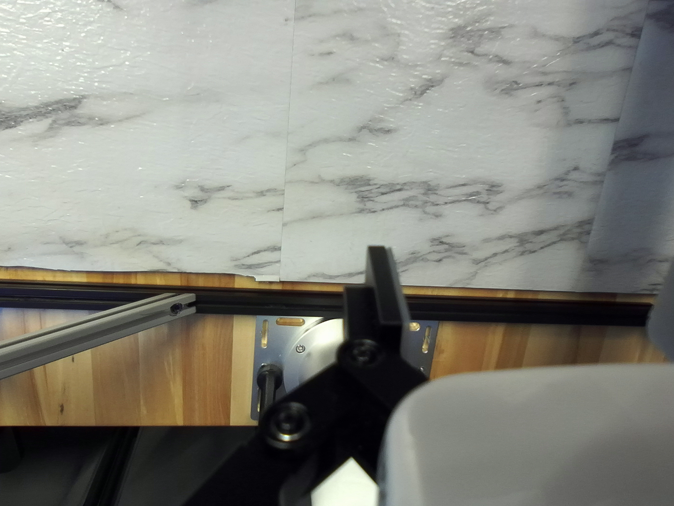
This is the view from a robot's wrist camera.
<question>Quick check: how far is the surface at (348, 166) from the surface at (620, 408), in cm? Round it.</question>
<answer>40</answer>
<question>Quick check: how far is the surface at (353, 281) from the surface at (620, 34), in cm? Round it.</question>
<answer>33</answer>
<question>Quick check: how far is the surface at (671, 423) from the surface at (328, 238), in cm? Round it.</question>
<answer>41</answer>
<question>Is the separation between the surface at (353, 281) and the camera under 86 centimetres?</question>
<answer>Yes.</answer>
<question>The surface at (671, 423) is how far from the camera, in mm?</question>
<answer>69</answer>
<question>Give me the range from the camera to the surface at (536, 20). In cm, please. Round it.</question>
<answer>43</answer>
